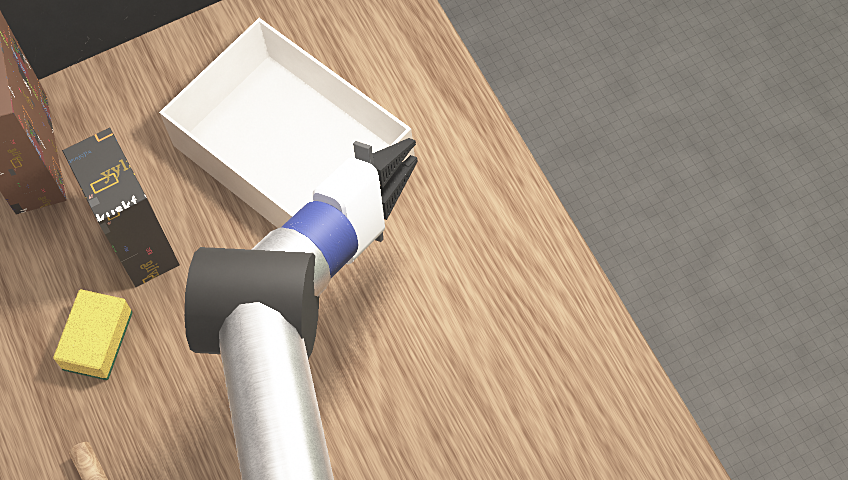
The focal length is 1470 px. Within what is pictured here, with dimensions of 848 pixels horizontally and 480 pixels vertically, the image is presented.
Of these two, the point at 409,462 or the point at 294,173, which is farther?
the point at 294,173

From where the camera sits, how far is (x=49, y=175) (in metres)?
1.75

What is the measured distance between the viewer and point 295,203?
1.79 m

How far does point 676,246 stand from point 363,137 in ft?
3.13

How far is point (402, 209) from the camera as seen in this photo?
1.78 m

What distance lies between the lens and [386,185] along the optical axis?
4.996ft

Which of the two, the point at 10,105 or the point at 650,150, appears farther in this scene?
the point at 650,150

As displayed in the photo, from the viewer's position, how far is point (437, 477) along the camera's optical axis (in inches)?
64.19

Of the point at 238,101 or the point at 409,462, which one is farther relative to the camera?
the point at 238,101

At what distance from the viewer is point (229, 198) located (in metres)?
1.80

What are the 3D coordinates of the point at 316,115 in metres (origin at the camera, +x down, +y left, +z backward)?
(-0.155, 0.134, -1.838)

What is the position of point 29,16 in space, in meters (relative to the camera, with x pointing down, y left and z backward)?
(-0.291, 0.513, -1.917)

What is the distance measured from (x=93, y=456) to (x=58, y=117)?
0.46 m

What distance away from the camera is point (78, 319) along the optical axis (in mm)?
1696

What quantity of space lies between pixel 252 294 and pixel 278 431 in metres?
0.15

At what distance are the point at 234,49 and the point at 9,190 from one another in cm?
31.8

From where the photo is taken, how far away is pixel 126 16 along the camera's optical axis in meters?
2.01
